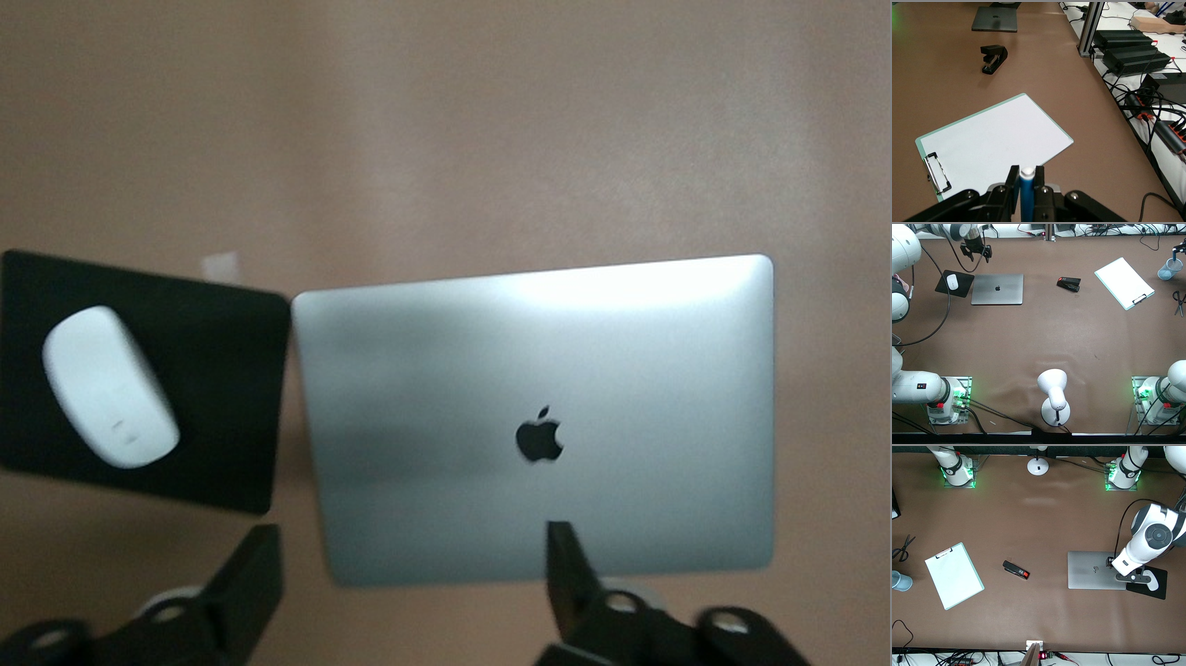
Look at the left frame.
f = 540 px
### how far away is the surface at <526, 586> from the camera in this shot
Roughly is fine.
380mm

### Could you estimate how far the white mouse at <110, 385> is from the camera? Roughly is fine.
351mm

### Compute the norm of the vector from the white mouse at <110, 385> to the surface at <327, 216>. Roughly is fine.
181mm

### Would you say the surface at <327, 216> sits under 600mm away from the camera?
yes

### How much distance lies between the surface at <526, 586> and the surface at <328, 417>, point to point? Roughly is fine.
184mm

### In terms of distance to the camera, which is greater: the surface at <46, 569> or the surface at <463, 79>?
the surface at <46, 569>

